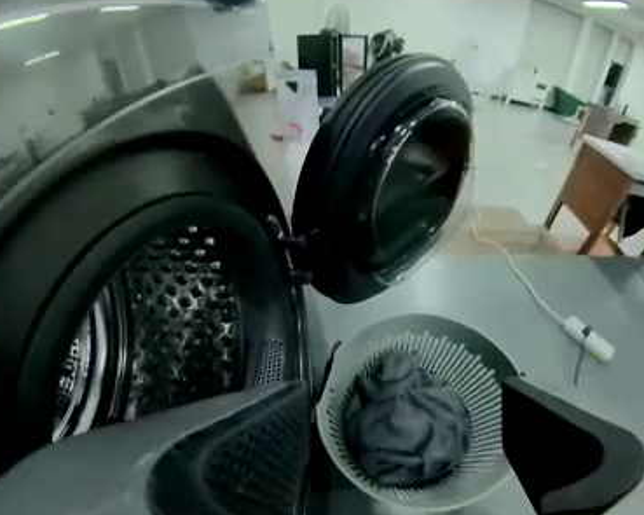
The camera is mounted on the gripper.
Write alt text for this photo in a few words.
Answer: Laundry basket beside an open washing machine
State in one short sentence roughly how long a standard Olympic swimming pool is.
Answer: A standard Olympic swimming pool is 50 metres long.
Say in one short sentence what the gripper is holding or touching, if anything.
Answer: The gripper's jaws appear to be at either side of a round slotted basket with dark fabric in it.
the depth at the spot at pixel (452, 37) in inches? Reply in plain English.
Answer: It's about 150.7 inches away.
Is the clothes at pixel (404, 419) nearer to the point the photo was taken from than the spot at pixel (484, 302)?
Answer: Yes
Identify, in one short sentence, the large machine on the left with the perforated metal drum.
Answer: It is a front-loading washing machine or dryer with its door open.
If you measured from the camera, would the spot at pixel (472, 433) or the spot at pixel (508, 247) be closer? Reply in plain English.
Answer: I'd say the spot at pixel (472, 433).
